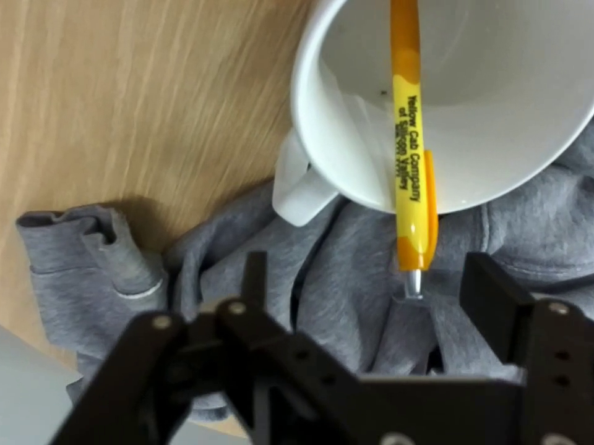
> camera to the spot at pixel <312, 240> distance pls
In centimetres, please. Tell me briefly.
Estimated at 22.2 centimetres.
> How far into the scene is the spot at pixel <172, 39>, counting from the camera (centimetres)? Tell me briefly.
About 20.6 centimetres.
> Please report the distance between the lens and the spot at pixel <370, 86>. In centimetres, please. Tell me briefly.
About 21.7 centimetres from the camera.
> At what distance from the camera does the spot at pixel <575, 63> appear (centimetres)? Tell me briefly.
14.0 centimetres or so.
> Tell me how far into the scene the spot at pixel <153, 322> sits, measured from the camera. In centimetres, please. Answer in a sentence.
Its depth is about 11.0 centimetres.
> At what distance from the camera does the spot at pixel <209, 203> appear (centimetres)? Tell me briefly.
Around 27.0 centimetres.
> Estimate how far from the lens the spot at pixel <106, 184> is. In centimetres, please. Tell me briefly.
25.9 centimetres.
